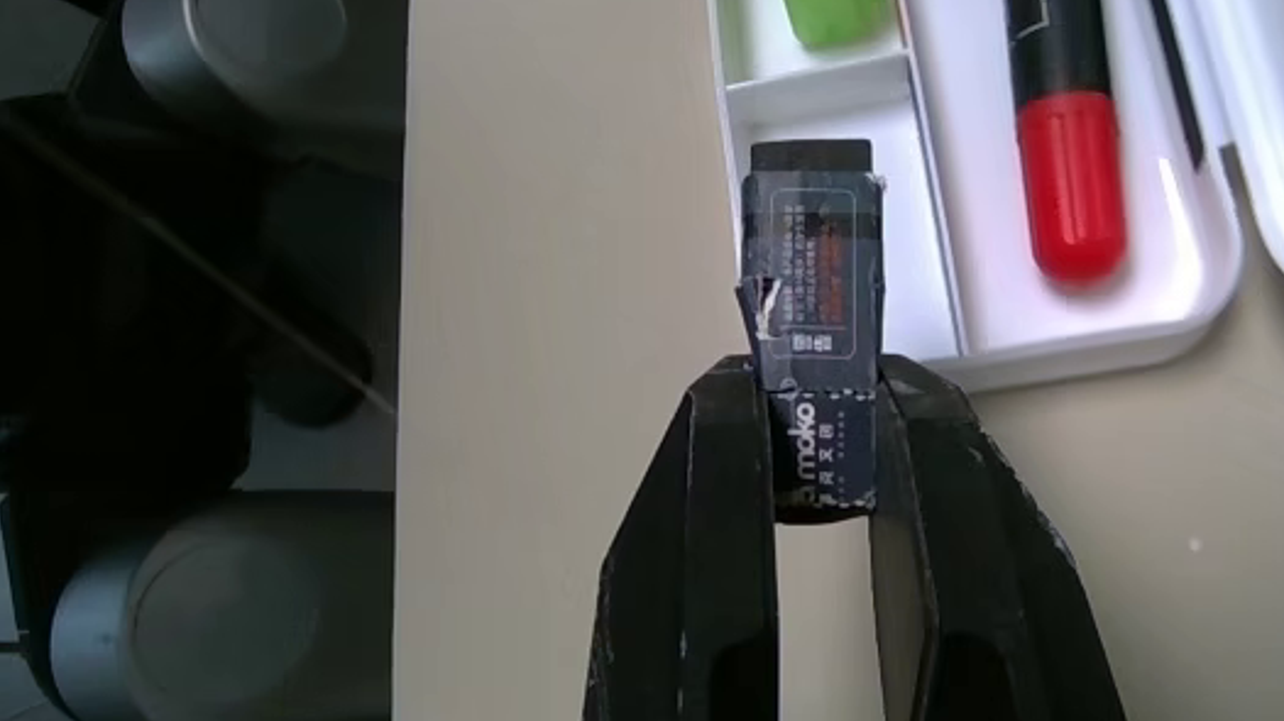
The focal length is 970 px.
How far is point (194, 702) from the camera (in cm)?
31.6
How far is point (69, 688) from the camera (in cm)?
31.0
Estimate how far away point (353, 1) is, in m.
0.399
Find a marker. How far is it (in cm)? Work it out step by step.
Pixel: (1065, 116)
Edge pixels: (1008, 20), (1100, 9)
Size in pixels = sqrt((1100 - 1008)^2 + (20 - 9)^2) = 93 px
Physical size: about 1.6 cm
Depth = focal length * physical size / size in pixels = 970 * 1.6 / 93 = 16.7 cm
